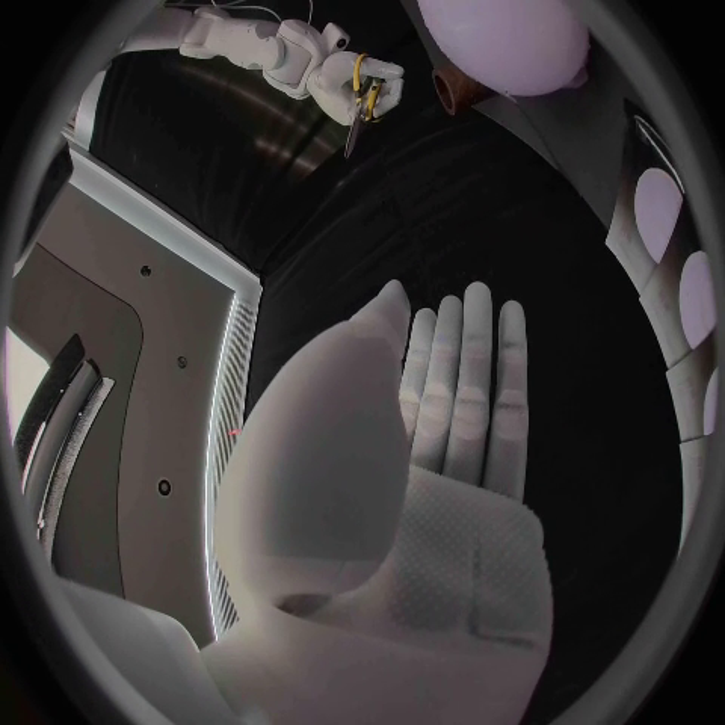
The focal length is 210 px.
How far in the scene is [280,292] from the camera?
1.38m

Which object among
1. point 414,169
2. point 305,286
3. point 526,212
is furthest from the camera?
point 305,286

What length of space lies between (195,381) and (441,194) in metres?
1.61

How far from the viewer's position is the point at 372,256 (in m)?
0.86

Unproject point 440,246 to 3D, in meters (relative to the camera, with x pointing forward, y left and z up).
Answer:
(0.656, -0.271, 0.332)

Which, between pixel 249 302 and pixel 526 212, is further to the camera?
pixel 249 302

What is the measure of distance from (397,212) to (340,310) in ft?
1.46

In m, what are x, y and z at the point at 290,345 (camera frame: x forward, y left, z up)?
(1.123, 0.417, 0.084)

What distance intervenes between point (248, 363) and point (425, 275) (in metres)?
1.37

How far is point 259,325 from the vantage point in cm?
151.0

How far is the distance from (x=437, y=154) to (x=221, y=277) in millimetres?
1606

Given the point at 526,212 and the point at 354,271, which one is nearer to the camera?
the point at 526,212

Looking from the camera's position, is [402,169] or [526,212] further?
[402,169]

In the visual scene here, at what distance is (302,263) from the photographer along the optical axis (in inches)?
49.57

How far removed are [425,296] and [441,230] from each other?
0.23 metres

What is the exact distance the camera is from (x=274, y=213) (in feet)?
4.08

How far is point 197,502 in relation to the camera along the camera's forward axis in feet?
3.00

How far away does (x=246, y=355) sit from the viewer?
1440mm

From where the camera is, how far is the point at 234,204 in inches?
43.79

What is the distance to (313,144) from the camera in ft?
3.03

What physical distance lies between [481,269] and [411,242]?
29.6 cm

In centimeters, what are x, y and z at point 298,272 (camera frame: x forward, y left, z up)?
(126.7, 43.5, 48.2)

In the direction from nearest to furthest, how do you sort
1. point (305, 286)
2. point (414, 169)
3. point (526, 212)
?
point (526, 212)
point (414, 169)
point (305, 286)
